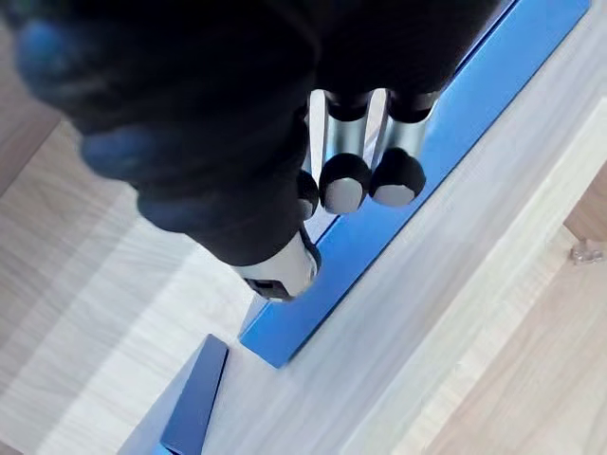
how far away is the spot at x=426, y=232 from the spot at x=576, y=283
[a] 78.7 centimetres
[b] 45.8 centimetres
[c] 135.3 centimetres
b
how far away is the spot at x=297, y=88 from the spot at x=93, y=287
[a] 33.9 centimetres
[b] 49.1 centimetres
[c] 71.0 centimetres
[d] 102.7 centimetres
b
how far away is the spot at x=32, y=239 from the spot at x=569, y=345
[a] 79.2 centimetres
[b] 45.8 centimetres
a
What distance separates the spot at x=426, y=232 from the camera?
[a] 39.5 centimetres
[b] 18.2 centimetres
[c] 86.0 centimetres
b
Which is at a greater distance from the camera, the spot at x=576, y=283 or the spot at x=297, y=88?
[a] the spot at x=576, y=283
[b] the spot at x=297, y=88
a
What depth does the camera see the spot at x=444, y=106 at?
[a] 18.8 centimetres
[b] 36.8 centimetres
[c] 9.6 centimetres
a
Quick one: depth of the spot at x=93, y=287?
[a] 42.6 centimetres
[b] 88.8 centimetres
a
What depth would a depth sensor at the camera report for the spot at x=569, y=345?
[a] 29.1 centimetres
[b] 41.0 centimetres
b
